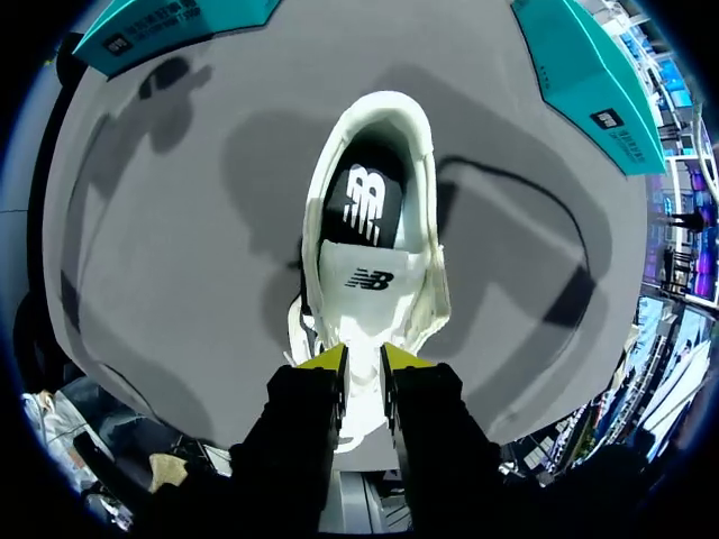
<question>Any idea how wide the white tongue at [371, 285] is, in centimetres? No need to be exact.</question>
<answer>Around 5 centimetres</answer>
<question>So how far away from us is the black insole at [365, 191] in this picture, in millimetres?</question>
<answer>Around 174 millimetres</answer>
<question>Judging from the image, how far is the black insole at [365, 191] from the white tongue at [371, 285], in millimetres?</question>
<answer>Around 80 millimetres</answer>
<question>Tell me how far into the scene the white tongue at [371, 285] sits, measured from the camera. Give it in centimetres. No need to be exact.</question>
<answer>Around 13 centimetres</answer>
